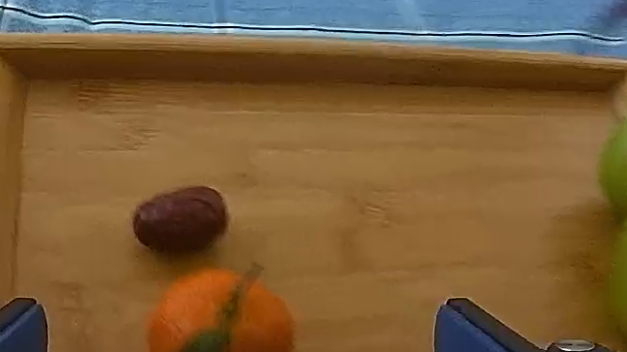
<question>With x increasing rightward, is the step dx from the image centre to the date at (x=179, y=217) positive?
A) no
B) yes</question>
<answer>A</answer>
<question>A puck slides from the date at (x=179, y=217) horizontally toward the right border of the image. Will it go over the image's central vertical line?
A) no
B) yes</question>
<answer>B</answer>
